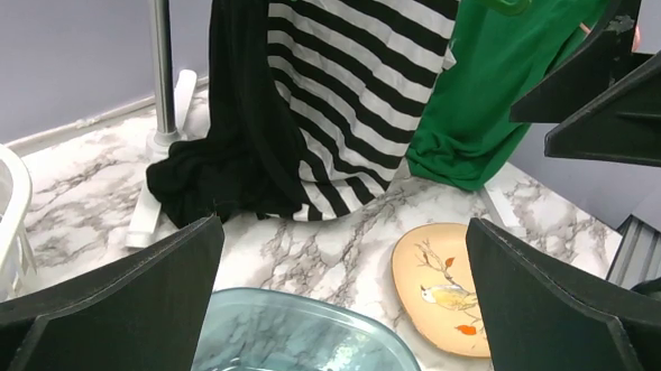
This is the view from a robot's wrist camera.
Is the fabric at pixel (x=238, y=168) rightward of where the gripper currently is? (yes/no)

No

How far back from the lens is the black-and-white striped garment at pixel (x=360, y=53), in cm?

54.3

By how much should the gripper move forward to bring its tips level with the fabric at pixel (x=238, y=168), in cm?

26.9

